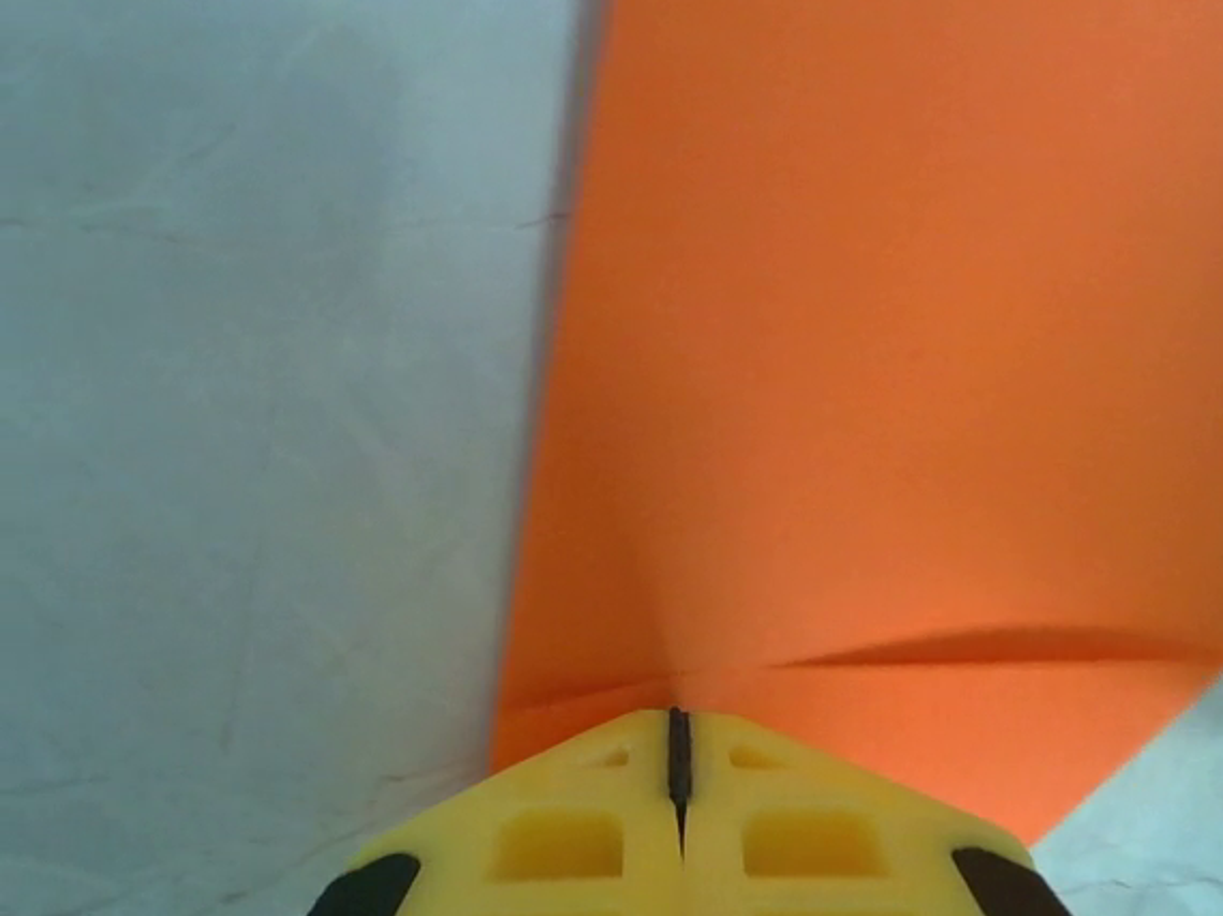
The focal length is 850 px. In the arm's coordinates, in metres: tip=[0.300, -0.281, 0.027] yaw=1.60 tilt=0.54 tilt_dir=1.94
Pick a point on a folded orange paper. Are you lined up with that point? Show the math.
Folded orange paper: at (902, 355)
Where the gripper would land: (652, 729)
Gap right in the picture ≈ 0.032 m
Gap up in the picture ≈ 0.041 m
Picture right, in the arm's axes = (cos(yaw), sin(yaw)) = (cos(1.60), sin(1.60)) = (-0.029, 1.000)
Picture up, in the arm's axes = (-sin(yaw), cos(yaw)) = (-1.000, -0.029)
Move = gap right × picture right + gap up × picture up = 0.032 × (-0.029, 1.000) + 0.041 × (-1.000, -0.029) = (-0.042, 0.031) m
Goal = tip + move = (0.300, -0.281) + (-0.042, 0.031) = (0.258, -0.250) m
Distance to move = √((-0.042)² + 0.031²) = 0.052 m
Lined up (within 0.02 m)? 0.052 ≥ 0.02, so no
